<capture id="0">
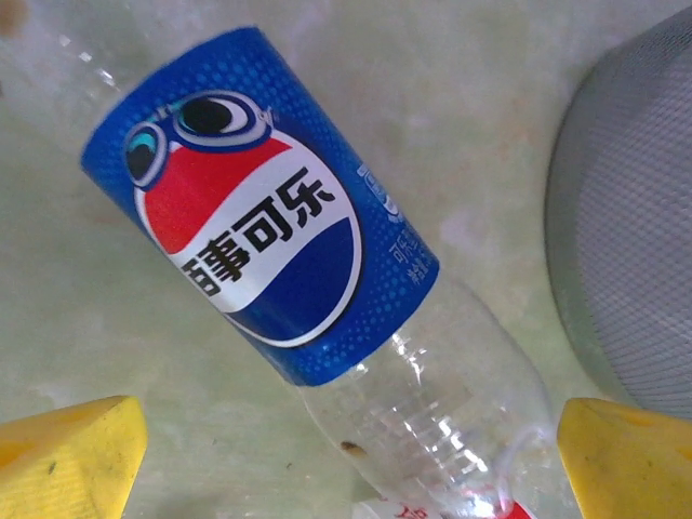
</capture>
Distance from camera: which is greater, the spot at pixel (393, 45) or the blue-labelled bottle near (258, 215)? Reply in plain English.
Checking the spot at pixel (393, 45) against the blue-labelled bottle near (258, 215), the farther from the camera turns out to be the spot at pixel (393, 45).

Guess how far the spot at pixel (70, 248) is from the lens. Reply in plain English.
Relative to the camera, the spot at pixel (70, 248) sits at a depth of 128 mm.

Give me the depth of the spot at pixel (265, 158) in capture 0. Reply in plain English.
The estimated depth of the spot at pixel (265, 158) in capture 0 from the camera is 88 mm.

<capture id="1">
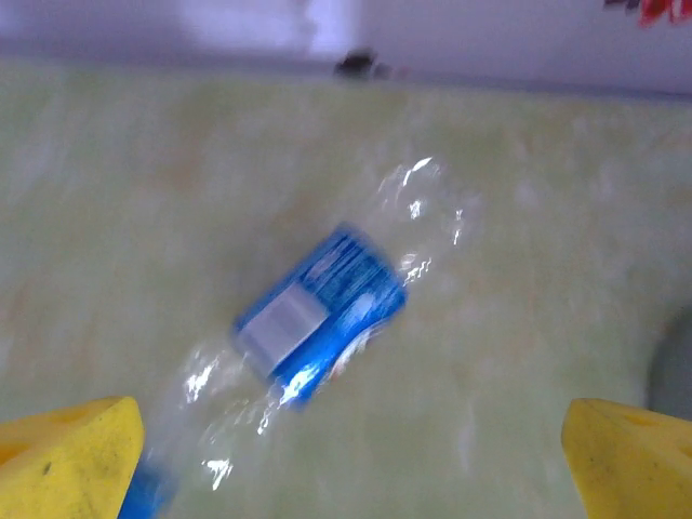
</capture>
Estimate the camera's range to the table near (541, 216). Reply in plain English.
The distance from the camera to the table near (541, 216) is 304 mm.

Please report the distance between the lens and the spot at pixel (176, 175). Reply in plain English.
The spot at pixel (176, 175) has a depth from the camera of 277 mm.

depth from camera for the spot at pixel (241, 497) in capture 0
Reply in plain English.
From where the picture was taken, the spot at pixel (241, 497) in capture 0 is about 146 mm away.

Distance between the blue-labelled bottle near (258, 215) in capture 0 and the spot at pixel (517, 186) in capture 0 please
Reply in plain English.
In the real scene, the blue-labelled bottle near (258, 215) in capture 0 and the spot at pixel (517, 186) in capture 0 are separated by 139 mm, point to point.

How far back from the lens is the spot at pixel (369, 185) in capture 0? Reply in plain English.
The range from the camera to the spot at pixel (369, 185) in capture 0 is 100 mm.

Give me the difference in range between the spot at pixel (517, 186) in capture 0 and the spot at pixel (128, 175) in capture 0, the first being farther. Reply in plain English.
From the viewpoint, the spot at pixel (517, 186) in capture 0 is farther than the spot at pixel (128, 175) in capture 0 by approximately 101 mm.

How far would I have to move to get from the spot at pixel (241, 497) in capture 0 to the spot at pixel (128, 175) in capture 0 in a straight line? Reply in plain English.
The spot at pixel (241, 497) in capture 0 and the spot at pixel (128, 175) in capture 0 sit about 116 mm from each other.

